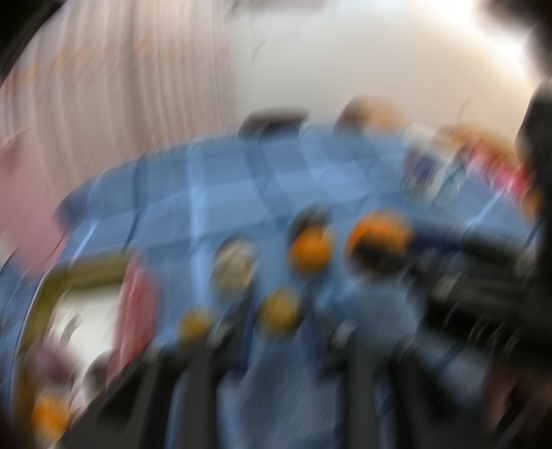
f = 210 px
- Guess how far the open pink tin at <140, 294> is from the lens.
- 135 mm
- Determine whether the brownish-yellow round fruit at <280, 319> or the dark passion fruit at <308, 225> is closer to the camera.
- The brownish-yellow round fruit
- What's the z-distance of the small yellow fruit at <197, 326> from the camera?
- 127 mm
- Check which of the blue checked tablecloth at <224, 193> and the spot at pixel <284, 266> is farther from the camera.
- The blue checked tablecloth at <224, 193>
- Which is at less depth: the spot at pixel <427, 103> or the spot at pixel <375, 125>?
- The spot at pixel <375, 125>
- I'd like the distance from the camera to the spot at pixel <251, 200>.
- 287 mm
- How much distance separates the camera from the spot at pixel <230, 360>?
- 68 mm
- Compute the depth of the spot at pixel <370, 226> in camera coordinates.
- 131 mm
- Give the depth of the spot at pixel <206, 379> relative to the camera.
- 54 mm
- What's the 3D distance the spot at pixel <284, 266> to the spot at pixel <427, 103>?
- 2893 mm
